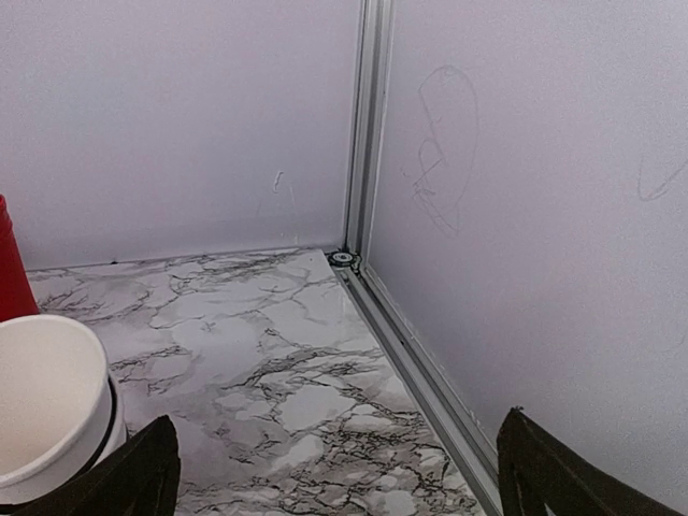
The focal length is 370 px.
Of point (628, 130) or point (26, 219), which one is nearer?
point (628, 130)

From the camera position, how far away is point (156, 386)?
26.0 cm

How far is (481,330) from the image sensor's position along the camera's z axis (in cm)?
29.8

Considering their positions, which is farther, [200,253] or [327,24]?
[200,253]

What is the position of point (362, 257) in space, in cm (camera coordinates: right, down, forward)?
(4.0, 0.4, 53.4)

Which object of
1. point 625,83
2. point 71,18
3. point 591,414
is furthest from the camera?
point 71,18

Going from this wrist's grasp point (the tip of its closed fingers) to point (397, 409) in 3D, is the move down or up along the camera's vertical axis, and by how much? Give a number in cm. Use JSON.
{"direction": "down", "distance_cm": 6.5}

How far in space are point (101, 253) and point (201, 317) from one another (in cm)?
22.0

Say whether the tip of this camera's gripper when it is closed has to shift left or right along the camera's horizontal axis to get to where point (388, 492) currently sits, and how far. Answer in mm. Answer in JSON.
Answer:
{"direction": "right", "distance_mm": 32}

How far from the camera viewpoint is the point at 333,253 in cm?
52.7

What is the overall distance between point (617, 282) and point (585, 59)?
134 mm

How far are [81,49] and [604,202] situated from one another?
0.523 m

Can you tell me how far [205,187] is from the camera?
0.451 metres

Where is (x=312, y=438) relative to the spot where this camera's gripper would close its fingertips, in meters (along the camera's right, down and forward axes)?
(-0.017, 0.074, 0.141)

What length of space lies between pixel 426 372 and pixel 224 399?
0.614 feet

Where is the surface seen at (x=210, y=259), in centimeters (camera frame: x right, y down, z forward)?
(-15.7, 0.6, 44.9)

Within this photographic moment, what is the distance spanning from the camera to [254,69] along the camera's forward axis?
403mm

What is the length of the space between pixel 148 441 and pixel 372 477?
0.577 feet

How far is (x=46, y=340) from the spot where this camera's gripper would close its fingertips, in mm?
136

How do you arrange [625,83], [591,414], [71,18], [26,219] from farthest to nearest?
[26,219], [71,18], [591,414], [625,83]

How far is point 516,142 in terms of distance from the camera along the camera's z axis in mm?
241

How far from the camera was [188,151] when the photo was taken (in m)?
0.423

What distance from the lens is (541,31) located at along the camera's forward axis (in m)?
0.195

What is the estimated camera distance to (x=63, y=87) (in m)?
0.332

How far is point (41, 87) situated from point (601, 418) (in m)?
0.621

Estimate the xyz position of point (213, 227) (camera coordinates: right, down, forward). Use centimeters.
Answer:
(-16.3, -3.7, 47.8)

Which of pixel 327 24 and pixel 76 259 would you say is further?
pixel 76 259
